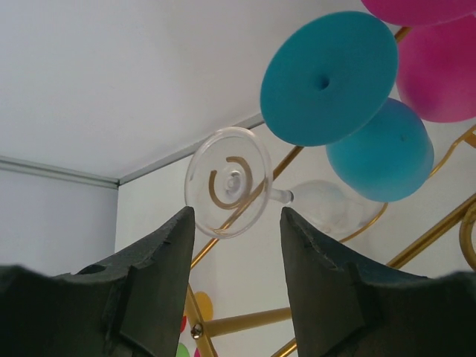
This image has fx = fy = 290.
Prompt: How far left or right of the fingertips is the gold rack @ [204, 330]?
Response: left by 0.020 m

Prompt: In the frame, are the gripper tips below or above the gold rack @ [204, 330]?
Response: above

